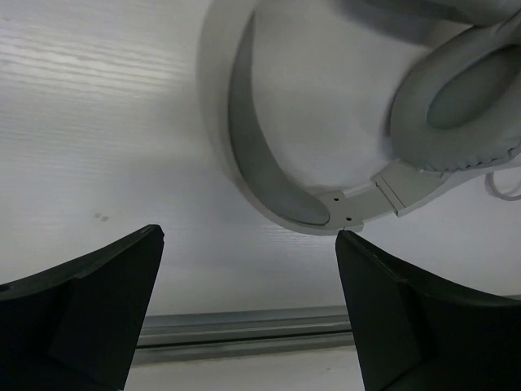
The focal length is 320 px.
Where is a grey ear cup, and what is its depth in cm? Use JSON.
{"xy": [454, 121], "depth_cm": 20.3}
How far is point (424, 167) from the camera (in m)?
0.214
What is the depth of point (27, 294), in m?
0.068
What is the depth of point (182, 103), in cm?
21.4
